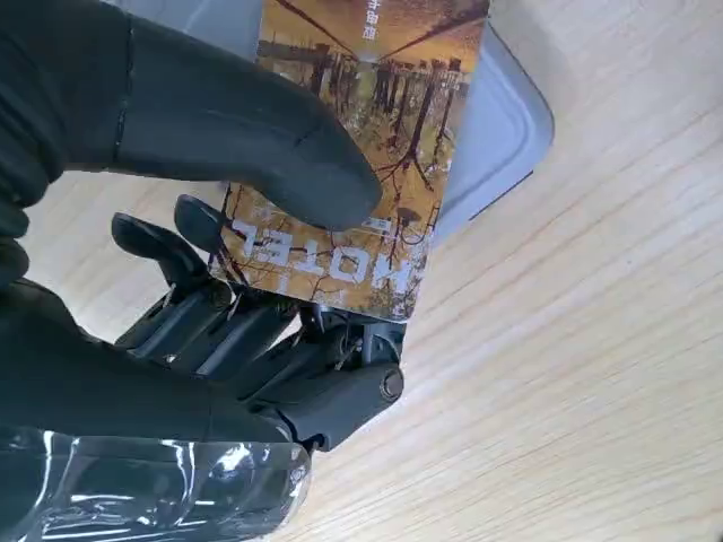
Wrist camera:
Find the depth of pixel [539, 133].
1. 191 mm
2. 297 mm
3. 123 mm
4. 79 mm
3
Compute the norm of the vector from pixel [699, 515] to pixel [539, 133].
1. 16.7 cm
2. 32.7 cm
1
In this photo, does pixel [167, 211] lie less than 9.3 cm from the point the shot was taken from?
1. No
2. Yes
1
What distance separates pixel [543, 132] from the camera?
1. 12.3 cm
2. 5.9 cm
1
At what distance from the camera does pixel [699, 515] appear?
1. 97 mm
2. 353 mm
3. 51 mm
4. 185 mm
4
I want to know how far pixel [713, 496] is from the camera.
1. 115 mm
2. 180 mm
2
